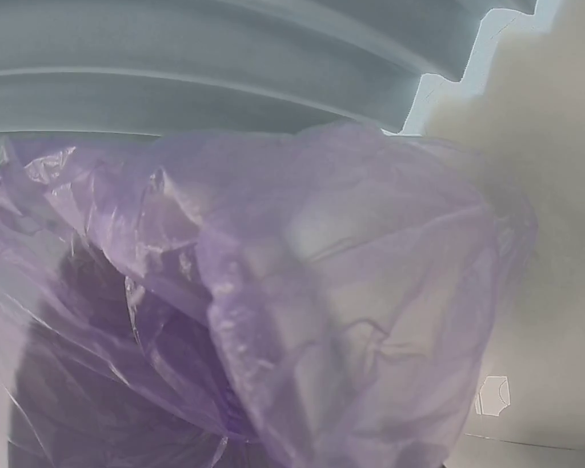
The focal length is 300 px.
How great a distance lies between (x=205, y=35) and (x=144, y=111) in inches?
8.82

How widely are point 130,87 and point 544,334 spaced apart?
0.921 m

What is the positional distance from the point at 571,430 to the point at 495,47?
0.721 metres

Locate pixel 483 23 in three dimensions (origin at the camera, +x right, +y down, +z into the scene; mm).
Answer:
(365, -467, 480)

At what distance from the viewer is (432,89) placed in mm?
654

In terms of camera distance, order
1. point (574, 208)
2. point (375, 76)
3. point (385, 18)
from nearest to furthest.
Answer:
point (574, 208)
point (385, 18)
point (375, 76)

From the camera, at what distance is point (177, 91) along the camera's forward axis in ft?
2.113

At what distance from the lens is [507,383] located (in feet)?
1.271

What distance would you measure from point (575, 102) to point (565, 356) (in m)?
0.408

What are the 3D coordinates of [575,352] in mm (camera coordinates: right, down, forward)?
(404, 166, 280)

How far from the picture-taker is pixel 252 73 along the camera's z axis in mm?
587

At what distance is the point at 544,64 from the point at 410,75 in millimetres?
316

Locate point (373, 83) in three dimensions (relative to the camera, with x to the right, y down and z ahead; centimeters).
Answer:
(17.0, -35.0, 63.9)

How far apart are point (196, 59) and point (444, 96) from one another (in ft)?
1.763

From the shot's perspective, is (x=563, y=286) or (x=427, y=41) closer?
(x=563, y=286)

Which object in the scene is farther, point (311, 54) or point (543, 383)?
point (311, 54)

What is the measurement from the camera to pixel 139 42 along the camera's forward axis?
502 millimetres

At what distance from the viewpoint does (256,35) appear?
0.540m

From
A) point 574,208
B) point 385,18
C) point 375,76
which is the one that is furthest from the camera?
point 375,76

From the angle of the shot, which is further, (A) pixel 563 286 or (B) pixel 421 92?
(B) pixel 421 92

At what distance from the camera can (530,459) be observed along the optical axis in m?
0.296

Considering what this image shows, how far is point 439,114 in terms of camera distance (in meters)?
0.631

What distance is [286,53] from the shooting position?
57.2cm
